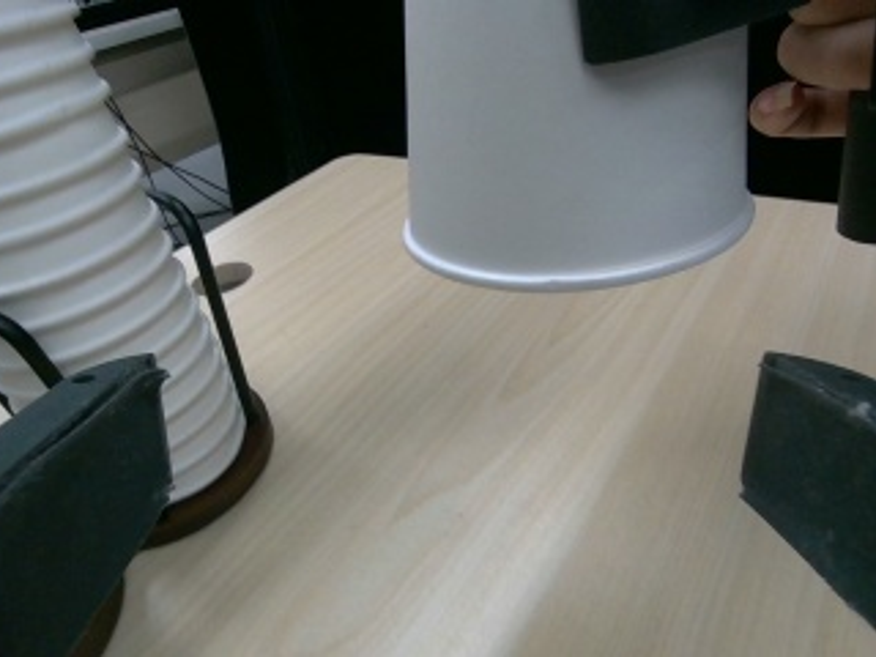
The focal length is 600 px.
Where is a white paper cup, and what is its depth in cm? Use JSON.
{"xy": [578, 157], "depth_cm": 11.2}
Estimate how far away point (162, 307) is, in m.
0.233
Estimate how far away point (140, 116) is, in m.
1.629
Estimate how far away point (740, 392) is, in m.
0.282
